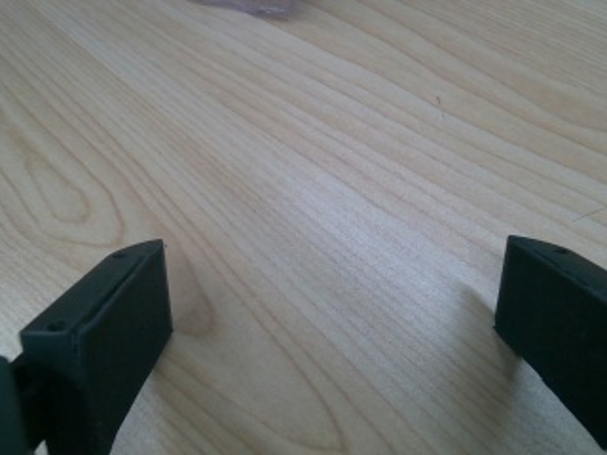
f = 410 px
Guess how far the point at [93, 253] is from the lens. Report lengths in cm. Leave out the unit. 10.8
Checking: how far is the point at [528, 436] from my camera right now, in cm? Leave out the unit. 8.7
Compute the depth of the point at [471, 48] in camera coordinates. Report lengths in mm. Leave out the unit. 151
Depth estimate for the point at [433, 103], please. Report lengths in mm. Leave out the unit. 136
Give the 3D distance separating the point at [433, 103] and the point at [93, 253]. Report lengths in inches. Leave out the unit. 4.4
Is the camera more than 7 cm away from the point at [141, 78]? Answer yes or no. Yes
